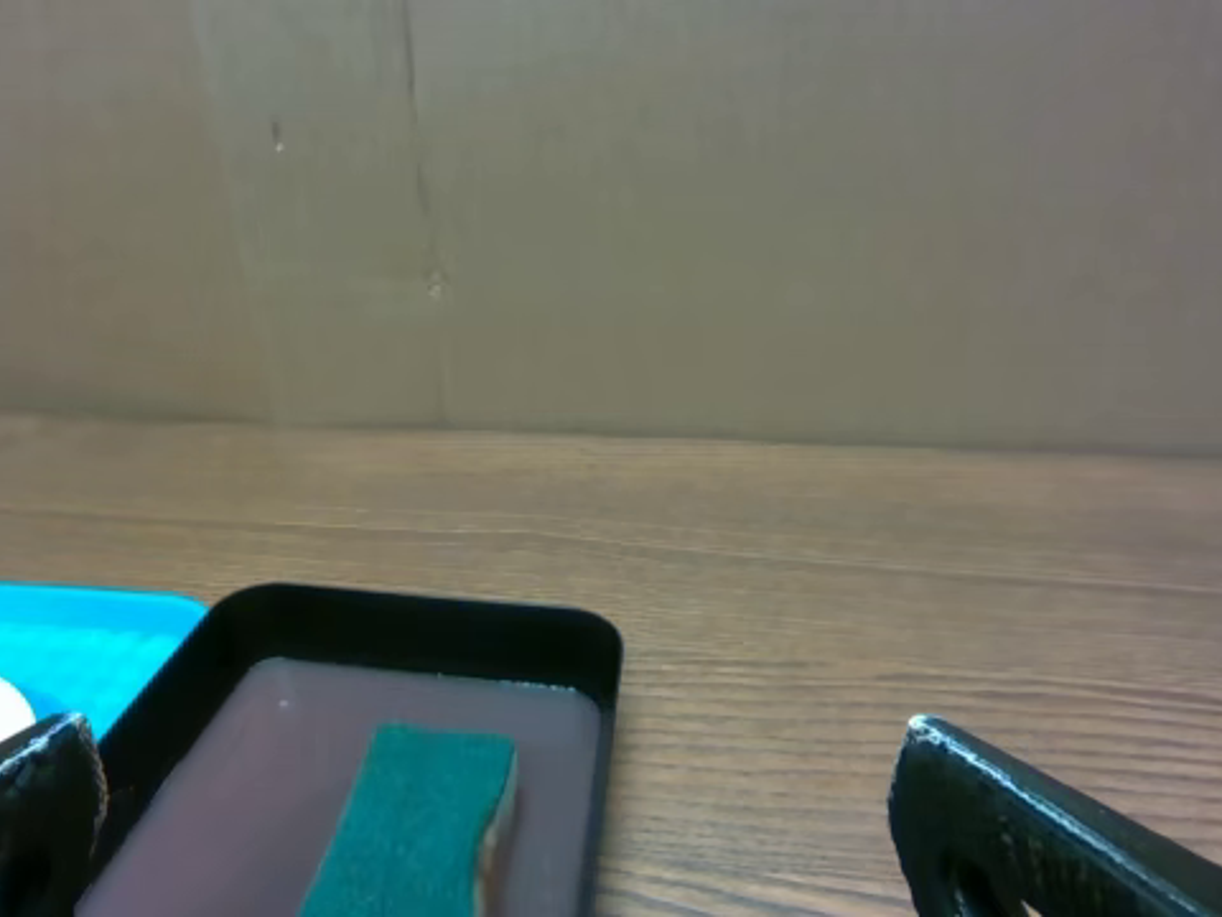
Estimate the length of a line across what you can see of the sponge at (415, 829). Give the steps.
Actual span: about 5.2 cm
Edges: (346, 810), (493, 851)
Span in the image = sqrt((493 - 346)^2 + (851 - 810)^2) = 153 px
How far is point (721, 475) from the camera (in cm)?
56.1
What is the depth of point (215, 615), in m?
0.37
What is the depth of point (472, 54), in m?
0.53
